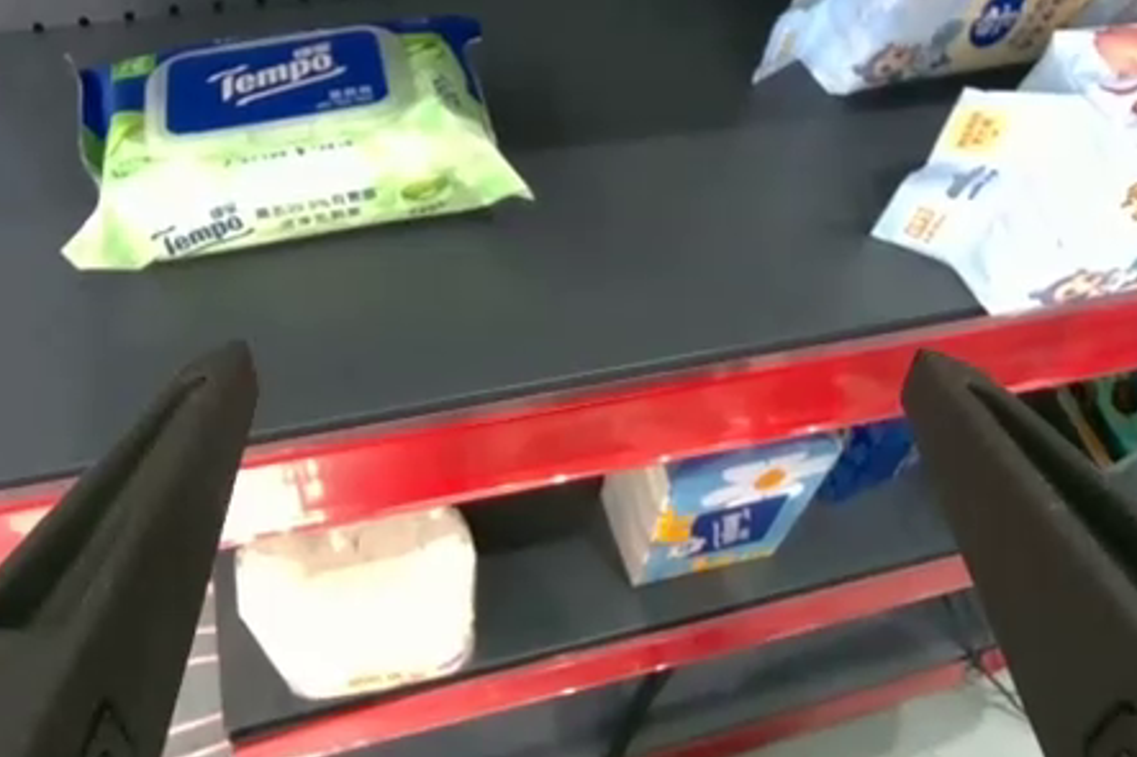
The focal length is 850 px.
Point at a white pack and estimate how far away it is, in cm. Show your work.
Location: (358, 604)
Edge pixels: (247, 627), (472, 588)
Size in pixels = √((472 - 247)² + (627 - 588)²) = 228 px
True size ≈ 15.7 cm
Distance = focal length · true size / size in pixels = 850 · 15.7 / 228 = 58.5 cm
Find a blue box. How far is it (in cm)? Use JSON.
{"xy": [730, 504], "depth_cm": 64.1}
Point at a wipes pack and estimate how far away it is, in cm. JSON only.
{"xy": [293, 142], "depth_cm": 36.0}
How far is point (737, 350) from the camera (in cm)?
37.5
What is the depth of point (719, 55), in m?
0.49
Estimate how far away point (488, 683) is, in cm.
71.6
